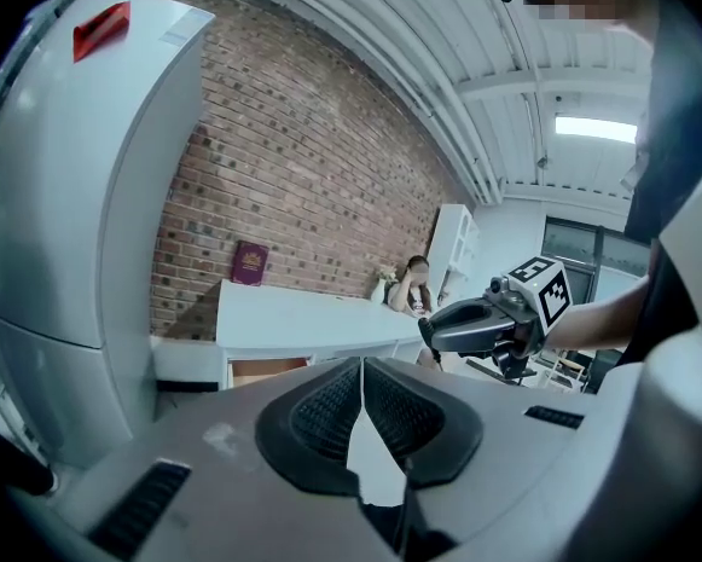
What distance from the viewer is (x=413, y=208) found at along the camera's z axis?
158.6 centimetres

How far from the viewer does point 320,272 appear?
1199 mm

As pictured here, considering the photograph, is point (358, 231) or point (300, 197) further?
point (358, 231)

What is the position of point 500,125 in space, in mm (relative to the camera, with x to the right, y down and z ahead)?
(1611, -1666, 1215)

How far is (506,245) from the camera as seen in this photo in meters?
2.12

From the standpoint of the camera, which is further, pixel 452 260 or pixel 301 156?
pixel 452 260

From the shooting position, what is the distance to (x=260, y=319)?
0.61 meters

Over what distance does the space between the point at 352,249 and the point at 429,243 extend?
101.0 cm

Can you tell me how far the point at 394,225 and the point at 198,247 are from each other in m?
1.38

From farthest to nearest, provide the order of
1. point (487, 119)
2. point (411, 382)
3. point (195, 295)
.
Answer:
point (487, 119) → point (195, 295) → point (411, 382)

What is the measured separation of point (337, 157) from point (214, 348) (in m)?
1.37

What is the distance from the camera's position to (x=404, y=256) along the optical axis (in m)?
1.68

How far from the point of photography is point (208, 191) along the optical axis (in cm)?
68.9

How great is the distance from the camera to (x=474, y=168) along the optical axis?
1.69 meters

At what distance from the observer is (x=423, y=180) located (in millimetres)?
1575

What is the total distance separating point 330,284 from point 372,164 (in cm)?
93.0

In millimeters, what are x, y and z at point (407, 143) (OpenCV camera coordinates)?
(498, -1219, 1328)

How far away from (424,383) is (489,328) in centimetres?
16.5

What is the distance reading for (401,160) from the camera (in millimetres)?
1338

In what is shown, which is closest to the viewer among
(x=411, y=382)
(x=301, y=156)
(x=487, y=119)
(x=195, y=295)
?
(x=411, y=382)

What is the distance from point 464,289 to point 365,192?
185.9cm

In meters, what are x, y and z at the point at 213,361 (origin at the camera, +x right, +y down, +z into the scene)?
(-0.799, 0.479, 0.886)

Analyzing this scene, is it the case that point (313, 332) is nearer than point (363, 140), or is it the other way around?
point (313, 332)
